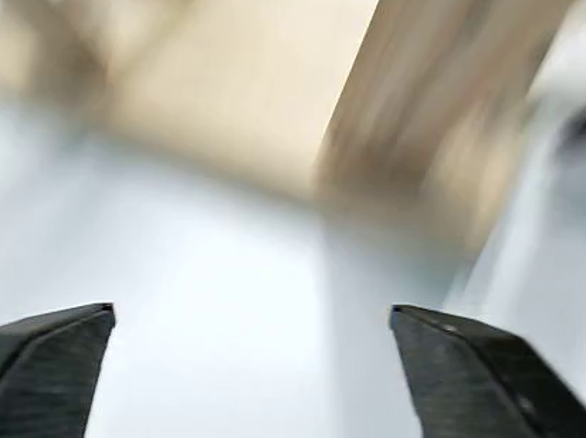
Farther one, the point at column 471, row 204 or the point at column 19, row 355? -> point at column 471, row 204
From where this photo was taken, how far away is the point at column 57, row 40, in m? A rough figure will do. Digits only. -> 0.20
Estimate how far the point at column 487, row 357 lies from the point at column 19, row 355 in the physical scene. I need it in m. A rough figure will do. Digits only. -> 0.07
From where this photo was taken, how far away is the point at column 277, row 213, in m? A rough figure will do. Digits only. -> 0.19
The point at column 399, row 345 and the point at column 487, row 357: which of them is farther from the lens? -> point at column 399, row 345
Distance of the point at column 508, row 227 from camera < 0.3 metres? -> yes
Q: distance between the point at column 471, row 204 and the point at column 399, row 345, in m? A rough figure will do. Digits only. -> 0.11
